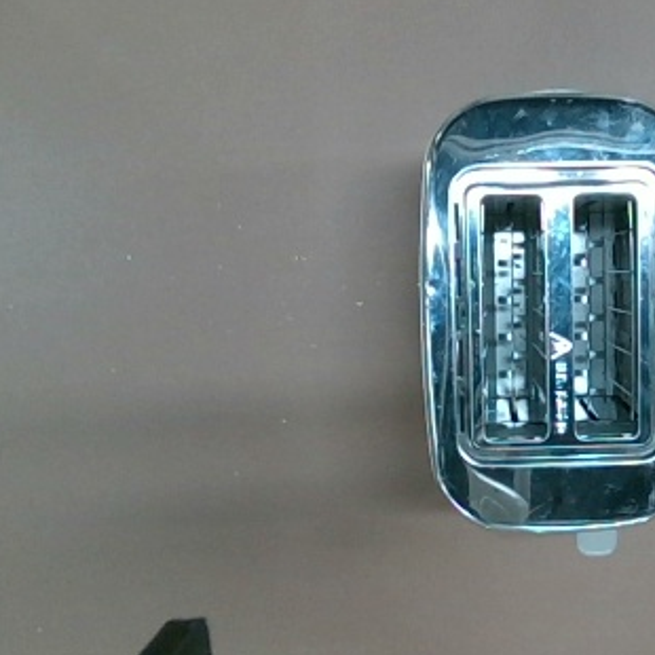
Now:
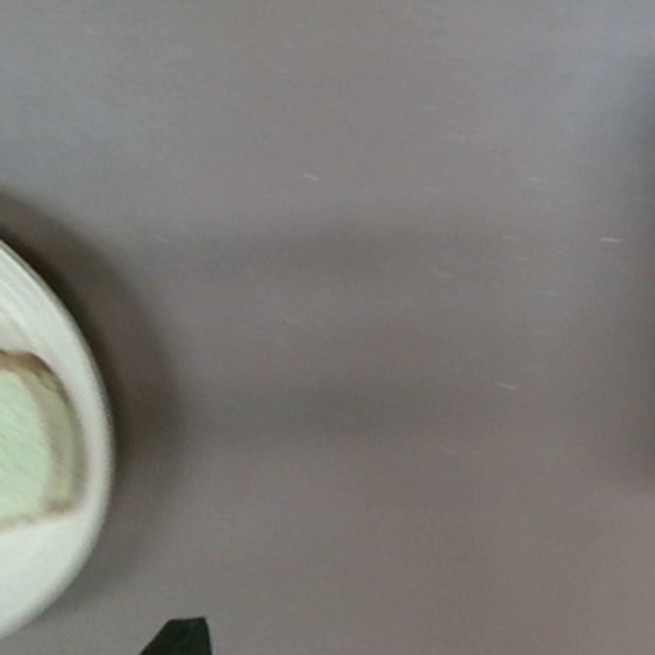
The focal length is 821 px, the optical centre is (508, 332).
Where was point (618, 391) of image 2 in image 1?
[372, 421]
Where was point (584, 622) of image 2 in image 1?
[355, 617]
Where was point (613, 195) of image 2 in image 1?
[360, 268]
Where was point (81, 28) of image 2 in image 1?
out of view
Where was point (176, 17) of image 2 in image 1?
[29, 141]
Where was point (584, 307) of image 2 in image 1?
[342, 354]
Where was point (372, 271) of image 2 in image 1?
[177, 329]
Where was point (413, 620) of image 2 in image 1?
[213, 619]
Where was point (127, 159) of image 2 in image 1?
out of view
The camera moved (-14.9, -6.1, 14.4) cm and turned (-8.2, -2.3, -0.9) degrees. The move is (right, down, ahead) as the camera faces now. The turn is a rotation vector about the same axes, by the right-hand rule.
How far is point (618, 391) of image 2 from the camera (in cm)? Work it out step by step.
Same point in image 1: (372, 421)
Lens distortion: small
Corrected for the turn = (372, 421) rotated by (8.2, 2.3, 0.9) degrees = (406, 301)
Shift in x = 406 - 618 = -212 px
Pixels from centre = 406 - 508 = -102 px
Depth = (focal length * move right - pixels from centre * move ahead) / shift = (821 * (-14.9) - (-102) * 14.4) / (-212) = (-12232.9 - (-1468.8)) / (-212) = -10764.1 / (-212) = 50.8 cm
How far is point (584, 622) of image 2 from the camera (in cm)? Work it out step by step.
Same point in image 1: (355, 617)
Lens distortion: small
Corrected for the turn = (355, 617) rotated by (8.2, 2.3, 0.9) degrees = (391, 487)
Shift in x = 391 - 584 = -193 px
Pixels from centre = 391 - 508 = -117 px
Depth = (focal length * move right - pixels from centre * move ahead) / shift = (821 * (-14.9) - (-117) * 14.4) / (-193) = (-12232.9 - (-1684.8)) / (-193) = -10548.1 / (-193) = 54.7 cm
